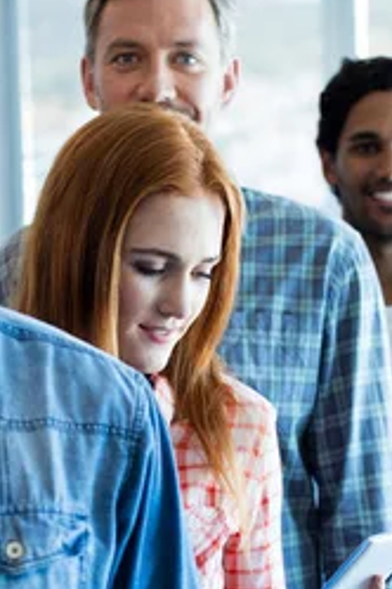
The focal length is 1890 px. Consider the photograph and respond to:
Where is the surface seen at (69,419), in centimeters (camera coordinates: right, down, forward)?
(-10, 10, 150)

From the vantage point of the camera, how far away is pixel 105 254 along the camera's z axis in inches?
77.0

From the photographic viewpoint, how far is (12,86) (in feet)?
23.5

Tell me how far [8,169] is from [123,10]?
4.69m

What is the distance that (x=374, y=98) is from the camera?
328 cm

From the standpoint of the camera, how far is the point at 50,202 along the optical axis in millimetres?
2010

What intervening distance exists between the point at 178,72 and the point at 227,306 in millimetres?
533

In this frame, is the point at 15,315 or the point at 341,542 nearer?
the point at 15,315

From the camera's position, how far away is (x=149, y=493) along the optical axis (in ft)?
4.96

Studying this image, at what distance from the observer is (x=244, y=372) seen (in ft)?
7.78

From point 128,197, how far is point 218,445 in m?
0.28

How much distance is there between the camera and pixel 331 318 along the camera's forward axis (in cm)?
243

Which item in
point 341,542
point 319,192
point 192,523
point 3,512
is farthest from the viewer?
point 319,192

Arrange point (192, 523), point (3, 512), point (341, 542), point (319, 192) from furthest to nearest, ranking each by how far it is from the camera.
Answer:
point (319, 192) > point (341, 542) > point (192, 523) > point (3, 512)

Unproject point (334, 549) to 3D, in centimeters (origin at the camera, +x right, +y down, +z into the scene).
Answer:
(18, 33, 242)

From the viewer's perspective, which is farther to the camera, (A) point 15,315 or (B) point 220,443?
(B) point 220,443

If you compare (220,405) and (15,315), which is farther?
(220,405)

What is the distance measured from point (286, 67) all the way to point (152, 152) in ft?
18.4

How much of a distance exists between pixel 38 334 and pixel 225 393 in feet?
1.76

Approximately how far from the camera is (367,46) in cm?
761

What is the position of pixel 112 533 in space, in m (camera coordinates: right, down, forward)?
(-0.07, 0.19, 1.48)

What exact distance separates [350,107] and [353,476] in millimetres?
1069

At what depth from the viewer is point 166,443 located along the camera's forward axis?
5.05 feet
